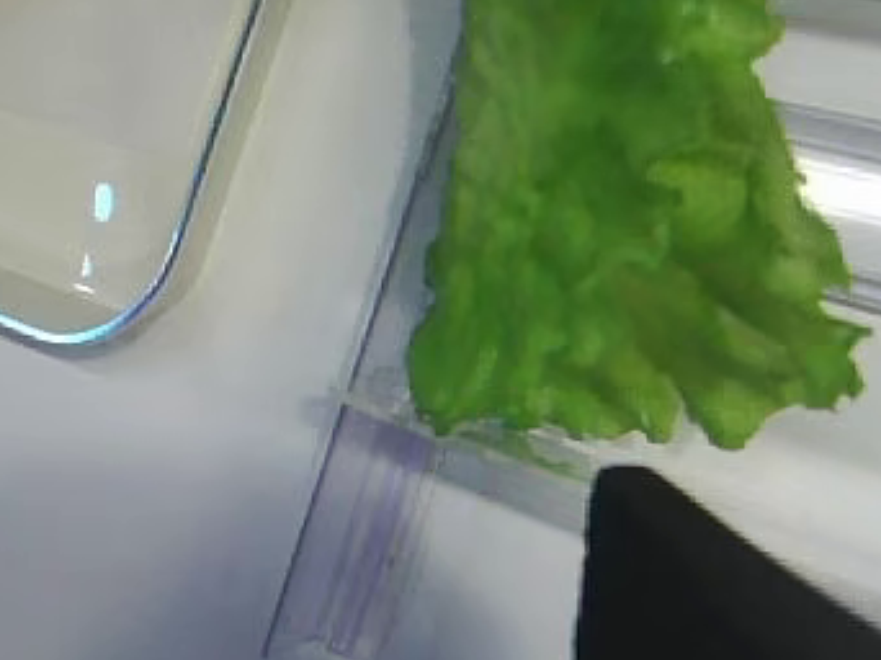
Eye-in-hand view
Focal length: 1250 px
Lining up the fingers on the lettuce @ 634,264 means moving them 5.2 cm right and 0.2 cm up.
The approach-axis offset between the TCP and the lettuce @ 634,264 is 6.3 cm.
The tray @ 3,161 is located 22.9 cm from the end effector's fingertips.
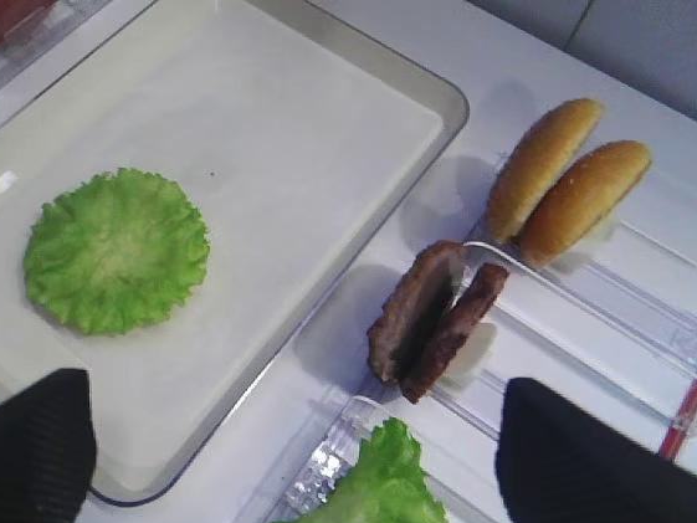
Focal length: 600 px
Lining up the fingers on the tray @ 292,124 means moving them 0.7 cm left and 0.8 cm up.
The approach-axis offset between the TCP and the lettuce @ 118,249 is 26.4 cm.
